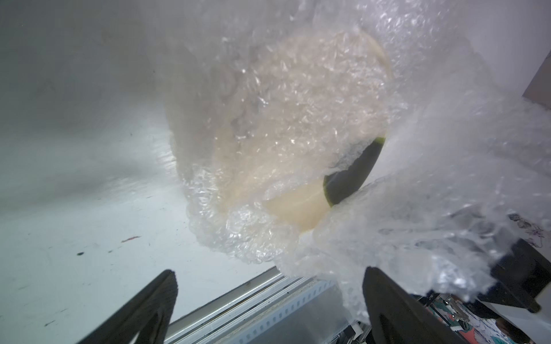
The range from the camera to the surface at 69,333 is 0.14 metres.
As far as I can tell, the surface at 264,37 is 0.10 metres from the camera.
For the surface at 259,314 versus the surface at 67,132, the deeper object is the surface at 259,314.
